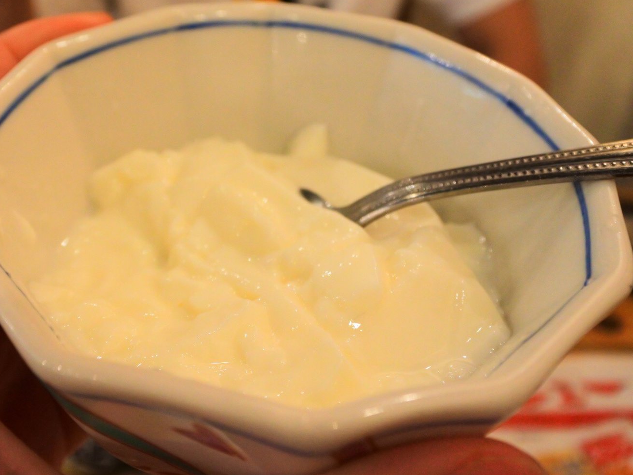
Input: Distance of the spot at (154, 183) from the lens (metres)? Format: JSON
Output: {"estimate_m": 0.153}
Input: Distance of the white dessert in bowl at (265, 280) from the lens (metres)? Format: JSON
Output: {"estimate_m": 0.134}
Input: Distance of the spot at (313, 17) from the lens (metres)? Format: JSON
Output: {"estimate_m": 0.164}
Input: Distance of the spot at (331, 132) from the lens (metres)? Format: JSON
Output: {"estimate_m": 0.169}
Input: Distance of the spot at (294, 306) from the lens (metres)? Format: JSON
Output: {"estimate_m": 0.130}
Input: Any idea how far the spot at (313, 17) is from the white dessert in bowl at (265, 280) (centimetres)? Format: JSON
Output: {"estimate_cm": 5.8}
